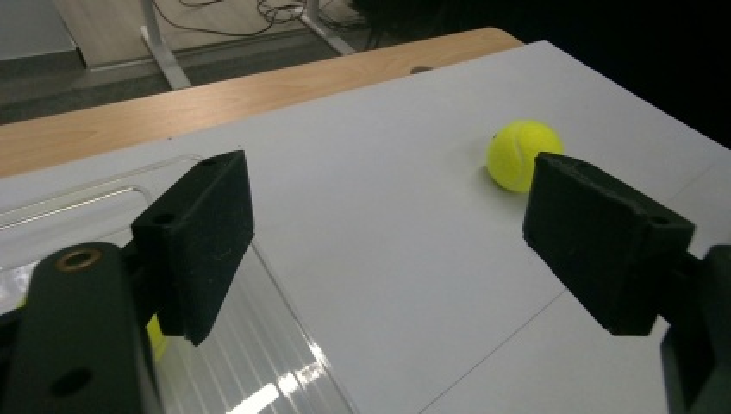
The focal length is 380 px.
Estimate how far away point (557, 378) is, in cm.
25.0
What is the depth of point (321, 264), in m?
0.275
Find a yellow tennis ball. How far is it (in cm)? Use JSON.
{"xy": [521, 154], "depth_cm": 32.3}
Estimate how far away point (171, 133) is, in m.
0.373
